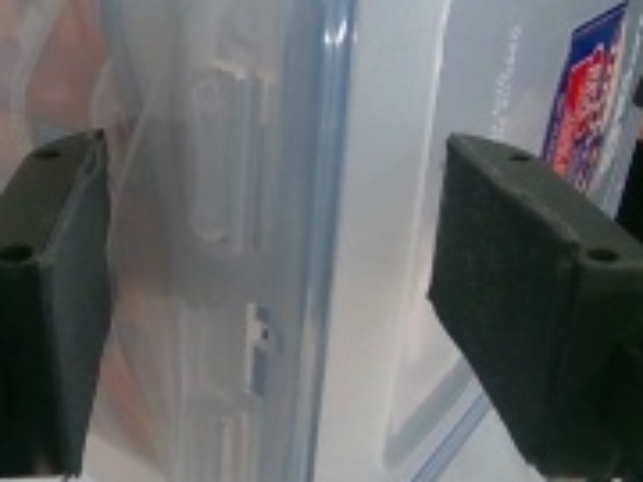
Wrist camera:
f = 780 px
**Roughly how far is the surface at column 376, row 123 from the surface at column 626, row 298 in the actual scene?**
1.5 in

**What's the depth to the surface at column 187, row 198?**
Somewhere near 4.0 in.

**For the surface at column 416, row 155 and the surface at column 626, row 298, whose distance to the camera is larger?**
The surface at column 416, row 155 is more distant.

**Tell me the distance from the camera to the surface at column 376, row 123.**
It's 4.1 in away.

